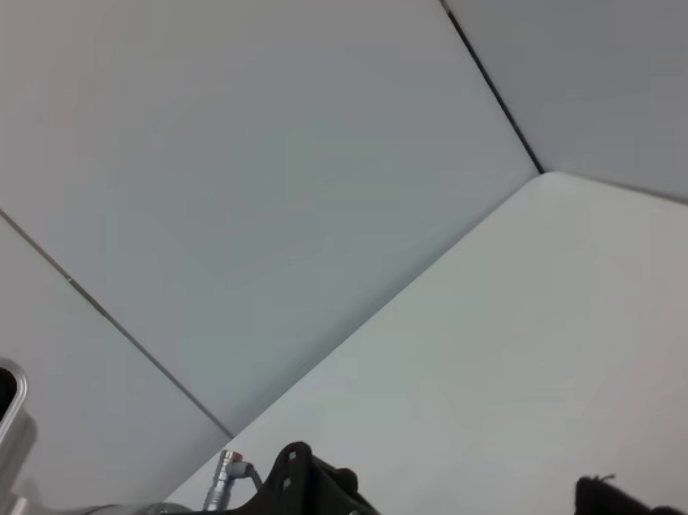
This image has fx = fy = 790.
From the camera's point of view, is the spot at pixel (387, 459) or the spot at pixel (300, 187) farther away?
the spot at pixel (300, 187)
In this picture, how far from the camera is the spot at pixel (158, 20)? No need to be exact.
24in
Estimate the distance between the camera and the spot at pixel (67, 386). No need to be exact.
26in
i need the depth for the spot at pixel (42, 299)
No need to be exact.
25in
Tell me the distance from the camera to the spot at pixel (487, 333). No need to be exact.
25in
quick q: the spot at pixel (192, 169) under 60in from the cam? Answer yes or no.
yes
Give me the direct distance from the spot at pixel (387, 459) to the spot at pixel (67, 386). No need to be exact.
11in
